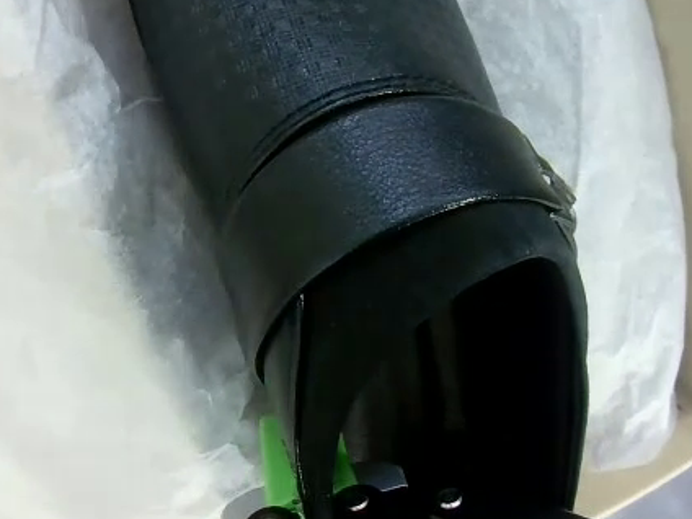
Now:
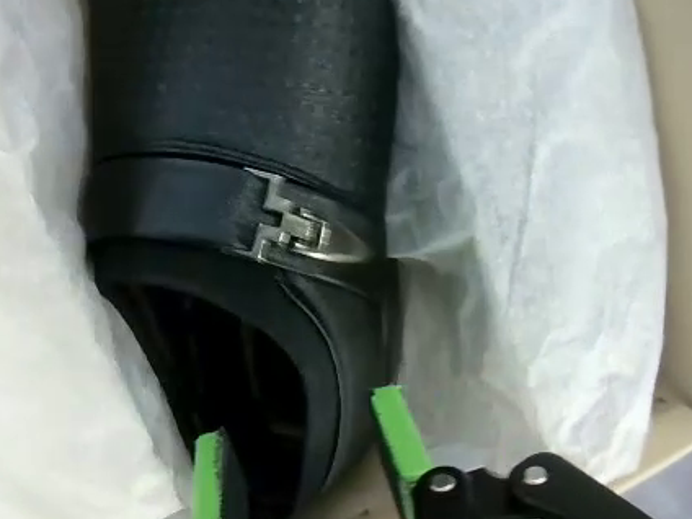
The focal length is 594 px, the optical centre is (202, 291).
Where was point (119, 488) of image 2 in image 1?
[176, 499]
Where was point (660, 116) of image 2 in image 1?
[678, 137]
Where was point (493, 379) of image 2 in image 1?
hidden
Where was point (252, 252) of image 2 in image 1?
moved
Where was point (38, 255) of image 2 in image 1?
[110, 276]
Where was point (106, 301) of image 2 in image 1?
moved
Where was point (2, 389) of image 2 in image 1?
[59, 404]
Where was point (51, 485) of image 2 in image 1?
[104, 497]
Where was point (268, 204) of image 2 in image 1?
moved
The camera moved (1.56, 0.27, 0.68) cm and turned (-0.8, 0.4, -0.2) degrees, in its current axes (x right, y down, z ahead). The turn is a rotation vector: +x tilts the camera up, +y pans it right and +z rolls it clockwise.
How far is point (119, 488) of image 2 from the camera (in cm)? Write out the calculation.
Same point in image 1: (176, 499)
Lens distortion: too large to triangulate
Depth by eye ≈ 17.3 cm
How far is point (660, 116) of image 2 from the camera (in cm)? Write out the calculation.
Same point in image 1: (678, 137)
Lens distortion: too large to triangulate
Depth by eye ≈ 16.3 cm
